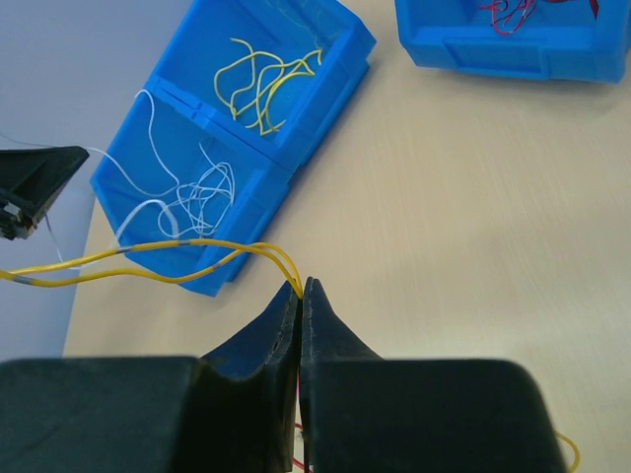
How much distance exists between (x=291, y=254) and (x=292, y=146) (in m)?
0.105

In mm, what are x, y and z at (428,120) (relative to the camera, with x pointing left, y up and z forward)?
(-96, 102, 335)

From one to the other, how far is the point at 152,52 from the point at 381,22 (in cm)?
34.1

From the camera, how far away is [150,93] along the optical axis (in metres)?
0.477

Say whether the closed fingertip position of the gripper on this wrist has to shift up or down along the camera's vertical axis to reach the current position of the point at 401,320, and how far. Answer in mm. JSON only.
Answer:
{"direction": "down", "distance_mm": 42}

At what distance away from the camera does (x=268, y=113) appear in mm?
482

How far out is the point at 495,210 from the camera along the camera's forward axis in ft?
0.902

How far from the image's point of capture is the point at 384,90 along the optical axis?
14.97 inches

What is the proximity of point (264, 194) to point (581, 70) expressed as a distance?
0.264m

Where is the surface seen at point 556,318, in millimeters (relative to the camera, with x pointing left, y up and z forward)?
(-143, -48, 231)

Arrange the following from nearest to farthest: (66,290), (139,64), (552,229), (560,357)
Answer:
1. (560,357)
2. (552,229)
3. (139,64)
4. (66,290)

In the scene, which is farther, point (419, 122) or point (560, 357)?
point (419, 122)

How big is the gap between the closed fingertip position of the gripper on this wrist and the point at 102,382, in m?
0.117

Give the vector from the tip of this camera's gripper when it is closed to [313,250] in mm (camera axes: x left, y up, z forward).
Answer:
(-1, 8, 222)

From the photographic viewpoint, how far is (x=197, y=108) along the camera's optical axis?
1.211 feet

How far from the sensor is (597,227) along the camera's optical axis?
233 millimetres

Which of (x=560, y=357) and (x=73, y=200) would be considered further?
(x=73, y=200)

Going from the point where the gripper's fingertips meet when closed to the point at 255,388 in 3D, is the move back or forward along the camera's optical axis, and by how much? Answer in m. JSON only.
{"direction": "back", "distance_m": 0.106}

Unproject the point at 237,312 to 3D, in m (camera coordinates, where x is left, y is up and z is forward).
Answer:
(0.085, -0.078, 0.411)

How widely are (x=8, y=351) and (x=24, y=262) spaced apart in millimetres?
158

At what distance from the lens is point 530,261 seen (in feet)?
0.821

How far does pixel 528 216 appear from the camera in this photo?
0.259m

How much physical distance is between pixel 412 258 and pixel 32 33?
58.6 centimetres

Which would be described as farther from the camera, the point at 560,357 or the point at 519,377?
the point at 560,357

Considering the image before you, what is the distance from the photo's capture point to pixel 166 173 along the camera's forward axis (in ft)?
1.760

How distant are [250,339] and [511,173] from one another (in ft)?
0.826

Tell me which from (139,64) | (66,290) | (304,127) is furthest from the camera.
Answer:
(66,290)
